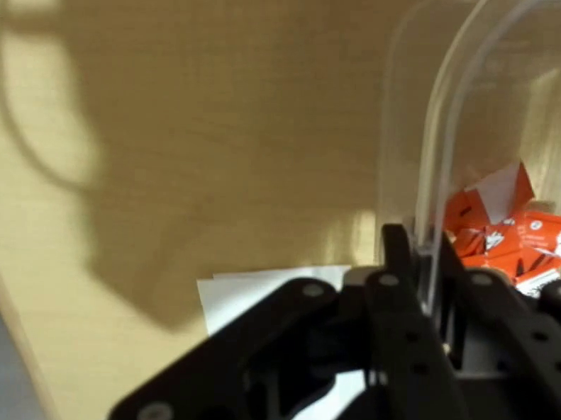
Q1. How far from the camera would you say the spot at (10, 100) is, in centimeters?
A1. 28.5

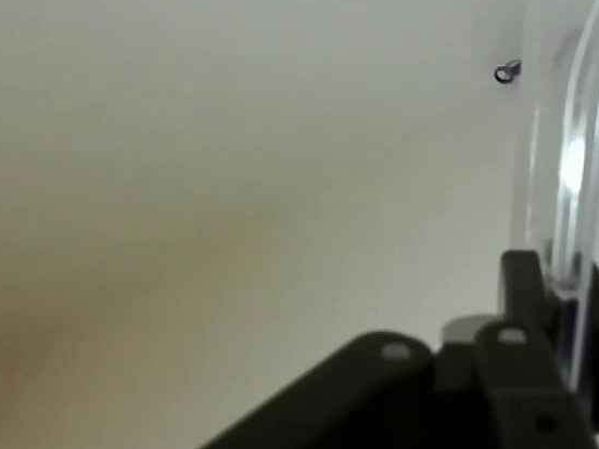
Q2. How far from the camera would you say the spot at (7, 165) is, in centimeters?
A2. 158.6

